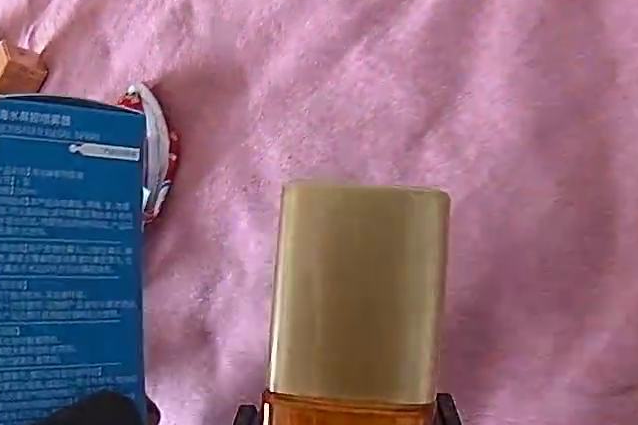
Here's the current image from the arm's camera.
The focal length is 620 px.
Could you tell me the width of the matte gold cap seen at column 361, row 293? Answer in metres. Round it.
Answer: roughly 0.03 metres
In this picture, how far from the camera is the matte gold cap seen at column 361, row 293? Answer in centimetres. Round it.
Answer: roughly 10 centimetres
